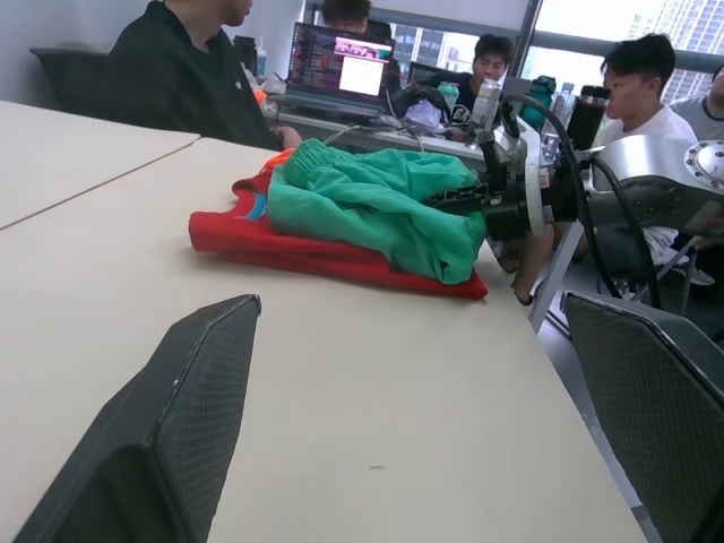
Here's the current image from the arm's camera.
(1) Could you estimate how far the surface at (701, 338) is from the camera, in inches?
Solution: About 2.7 in.
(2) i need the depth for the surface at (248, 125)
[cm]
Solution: About 99.9 cm.
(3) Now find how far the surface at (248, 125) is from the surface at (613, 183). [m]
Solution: About 0.847 m.
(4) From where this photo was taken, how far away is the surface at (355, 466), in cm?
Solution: About 18.0 cm.
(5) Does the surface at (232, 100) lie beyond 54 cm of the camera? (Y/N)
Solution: Y.
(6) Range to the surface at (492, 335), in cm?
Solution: About 31.1 cm.
